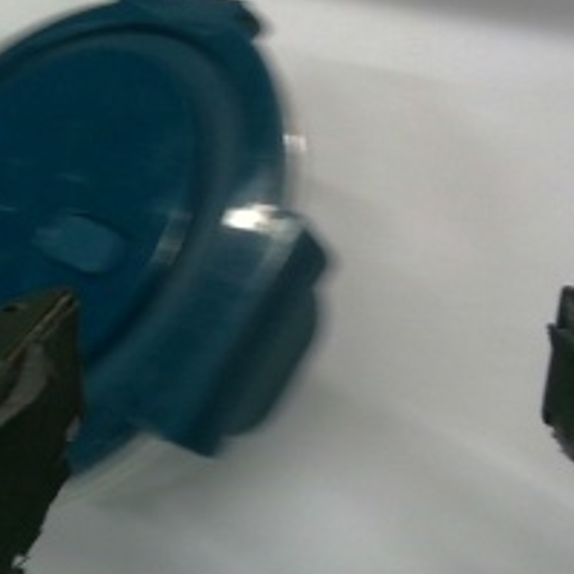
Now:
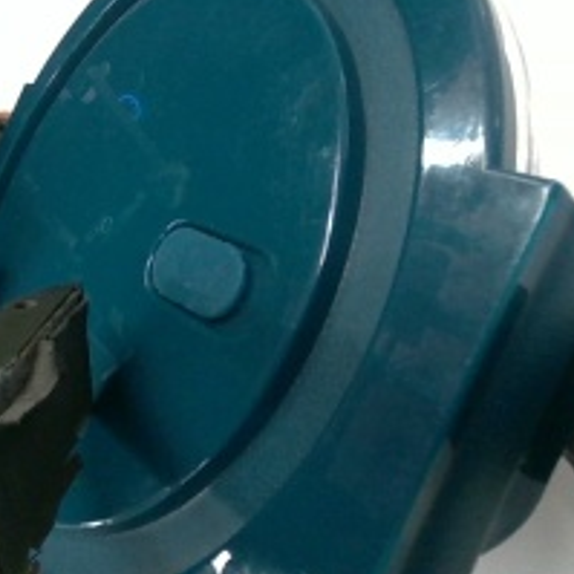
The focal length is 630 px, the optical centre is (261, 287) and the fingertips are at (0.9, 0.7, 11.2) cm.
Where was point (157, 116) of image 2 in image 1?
[53, 142]
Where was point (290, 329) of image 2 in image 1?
[140, 287]
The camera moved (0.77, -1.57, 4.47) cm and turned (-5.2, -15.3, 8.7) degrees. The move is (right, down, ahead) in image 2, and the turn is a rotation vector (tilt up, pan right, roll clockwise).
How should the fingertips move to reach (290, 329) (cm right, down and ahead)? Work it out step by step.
Same point in image 1: (140, 287)
Lens distortion: small
With the camera's turn undone = (140, 287) rotated by (5.2, 15.3, -8.7) degrees = (306, 235)
Disparity in y = 235 - 329 = -94 px
Pixels from centre = 235 - 287 = -52 px
Depth = (focal length × move down - pixels from centre × move ahead) / disparity = (630 × (-1.57) - (-52) × 4.47) / (-94) = (-989.1 - (-232.44)) / (-94) = -756.66 / (-94) = 8.0 cm
Right of the camera = (x - centre x) × depth / focal length = (290 - 261) × 8.0 / 630 = 0.4 cm
Down from the camera = (y - centre y) × depth / focal length = (329 - 287) × 8.0 / 630 = 0.5 cm
From the fingertips = (right, down, depth) - fingertips = (0.4, 0.5, 8.0) - (0.9, 0.7, 11.2) = (-0.5, -0.2, -3.2) cm
Would closing now pinch that exact spot? maybe
